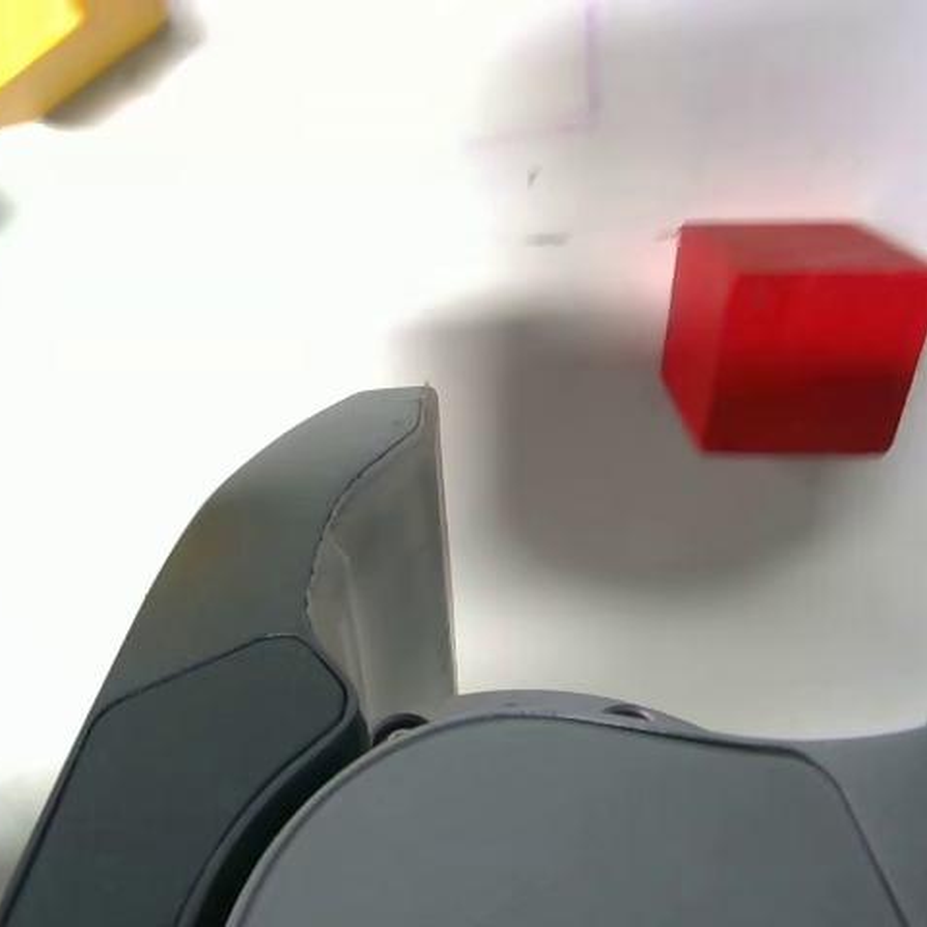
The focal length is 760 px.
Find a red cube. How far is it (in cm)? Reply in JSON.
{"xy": [796, 335], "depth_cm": 14.5}
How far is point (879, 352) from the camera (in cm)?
14.6
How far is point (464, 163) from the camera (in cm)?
17.0
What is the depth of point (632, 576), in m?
0.23
